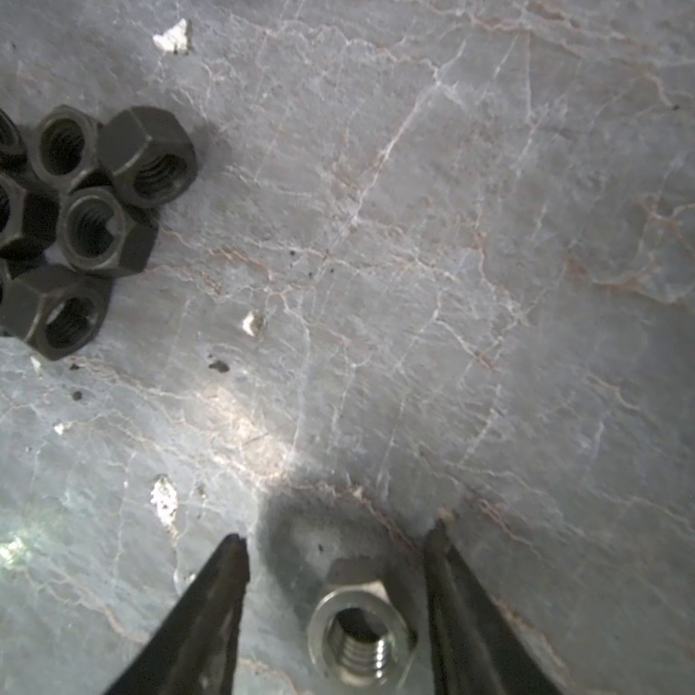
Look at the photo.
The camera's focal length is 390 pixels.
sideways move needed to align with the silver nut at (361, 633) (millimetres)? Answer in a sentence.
Lining my fingers up with the silver nut at (361, 633) takes a sideways move of 9 millimeters to the right.
